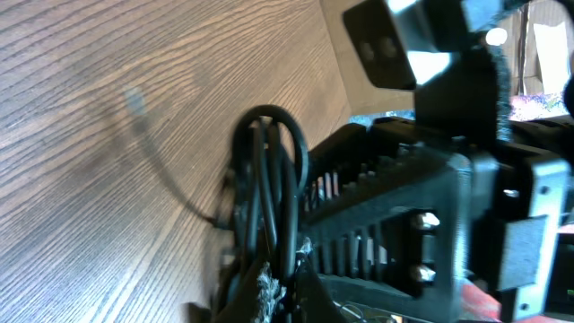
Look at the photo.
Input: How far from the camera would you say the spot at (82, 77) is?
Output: ~10.8 inches
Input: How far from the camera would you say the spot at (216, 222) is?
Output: ~16.3 inches
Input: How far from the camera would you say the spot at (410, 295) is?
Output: ~4.2 inches
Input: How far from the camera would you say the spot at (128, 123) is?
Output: ~12.3 inches
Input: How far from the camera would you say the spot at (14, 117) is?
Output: ~9.1 inches
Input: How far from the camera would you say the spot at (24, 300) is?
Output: ~9.1 inches
